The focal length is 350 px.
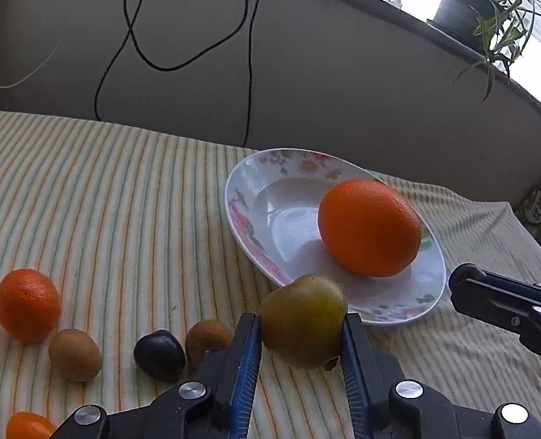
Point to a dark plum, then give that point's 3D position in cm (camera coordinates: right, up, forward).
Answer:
(160,355), at (-5.3, -6.3, 15.1)

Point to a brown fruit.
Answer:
(208, 339)

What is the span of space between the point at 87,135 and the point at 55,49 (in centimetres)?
23.5

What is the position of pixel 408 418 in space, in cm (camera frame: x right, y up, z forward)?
(3.1, -4.6, 6.7)

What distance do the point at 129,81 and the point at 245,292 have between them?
0.381 m

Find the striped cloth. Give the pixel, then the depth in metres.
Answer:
(78, 208), 0.220 metres

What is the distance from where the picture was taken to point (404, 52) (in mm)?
478

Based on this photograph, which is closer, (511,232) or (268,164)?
(268,164)

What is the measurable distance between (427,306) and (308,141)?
412mm

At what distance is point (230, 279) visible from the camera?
221 mm

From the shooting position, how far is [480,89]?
534 mm

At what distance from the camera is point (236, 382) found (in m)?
0.083

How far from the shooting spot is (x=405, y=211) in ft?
0.739

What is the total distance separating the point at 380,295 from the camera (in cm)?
23.0

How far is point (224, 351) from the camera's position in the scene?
9.9 centimetres

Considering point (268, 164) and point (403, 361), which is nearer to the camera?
point (403, 361)

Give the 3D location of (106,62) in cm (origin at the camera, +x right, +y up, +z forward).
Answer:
(-23.2, 21.8, 41.6)

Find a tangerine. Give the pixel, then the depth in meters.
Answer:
[28,304], 0.135 meters

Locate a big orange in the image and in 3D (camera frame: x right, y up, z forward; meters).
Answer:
[369, 228], at (0.063, -0.006, 0.220)

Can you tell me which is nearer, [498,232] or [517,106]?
[498,232]

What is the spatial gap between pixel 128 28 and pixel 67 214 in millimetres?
269

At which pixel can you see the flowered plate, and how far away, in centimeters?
(249, 219), 23.6 centimeters

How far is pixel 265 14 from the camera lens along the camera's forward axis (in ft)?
1.368
